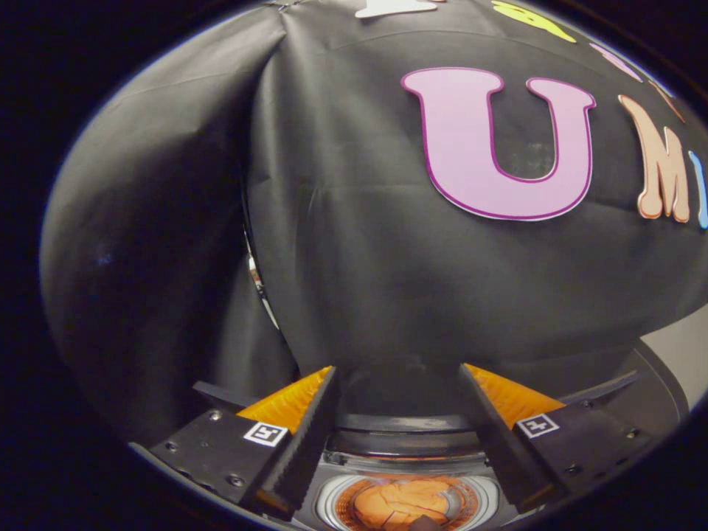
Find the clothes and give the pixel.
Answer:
(400, 505)

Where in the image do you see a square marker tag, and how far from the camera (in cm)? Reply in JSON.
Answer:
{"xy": [265, 434], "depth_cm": 6.9}

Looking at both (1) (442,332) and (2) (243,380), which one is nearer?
(2) (243,380)

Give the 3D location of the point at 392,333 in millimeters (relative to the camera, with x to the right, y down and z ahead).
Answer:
(71, 149, 440)

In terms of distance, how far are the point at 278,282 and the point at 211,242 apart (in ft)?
0.51

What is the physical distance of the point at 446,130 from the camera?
0.28 metres

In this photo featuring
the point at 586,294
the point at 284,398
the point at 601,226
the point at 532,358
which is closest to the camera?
the point at 284,398

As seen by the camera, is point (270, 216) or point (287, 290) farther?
point (287, 290)

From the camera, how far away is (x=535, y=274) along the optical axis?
32.2 centimetres

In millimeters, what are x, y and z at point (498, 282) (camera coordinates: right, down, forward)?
(237, 30, 348)

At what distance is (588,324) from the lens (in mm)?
301

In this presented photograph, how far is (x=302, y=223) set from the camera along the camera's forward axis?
0.38 meters

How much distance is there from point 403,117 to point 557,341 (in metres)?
0.56

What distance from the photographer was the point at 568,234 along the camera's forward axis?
0.28 m

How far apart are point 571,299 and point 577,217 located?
177mm

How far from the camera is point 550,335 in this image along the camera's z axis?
1.115 feet

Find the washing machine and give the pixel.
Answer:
(405, 472)

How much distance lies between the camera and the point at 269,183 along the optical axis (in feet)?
1.13

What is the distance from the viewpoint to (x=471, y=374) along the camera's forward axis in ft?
0.39

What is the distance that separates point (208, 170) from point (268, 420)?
0.32 metres
